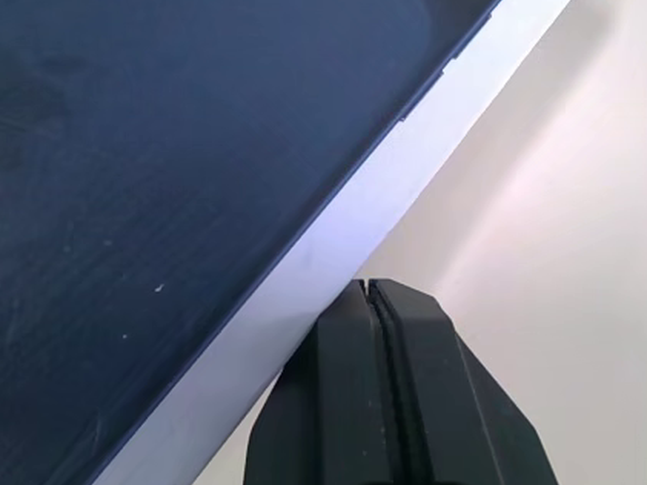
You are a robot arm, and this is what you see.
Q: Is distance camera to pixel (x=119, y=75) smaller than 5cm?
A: nope
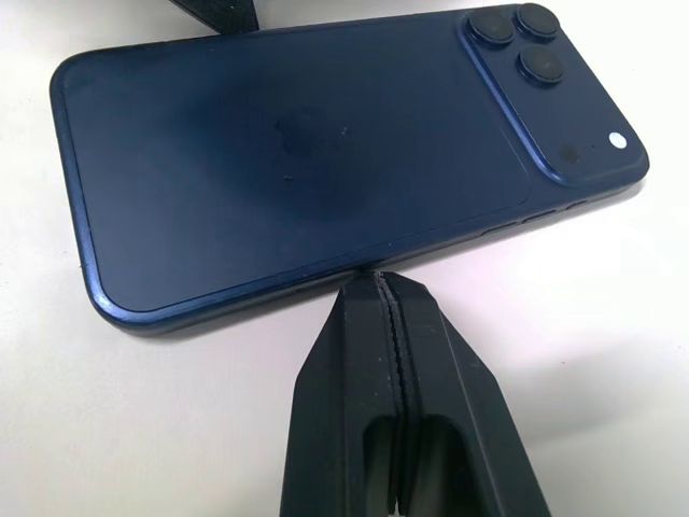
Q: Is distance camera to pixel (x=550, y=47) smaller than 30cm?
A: yep
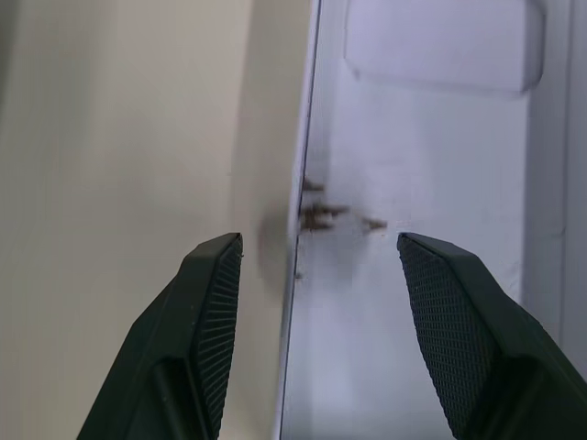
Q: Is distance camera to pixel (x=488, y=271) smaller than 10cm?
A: yep
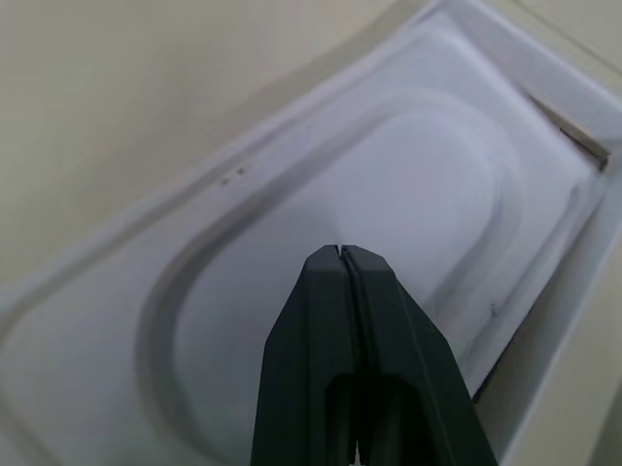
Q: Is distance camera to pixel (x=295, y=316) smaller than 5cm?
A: nope
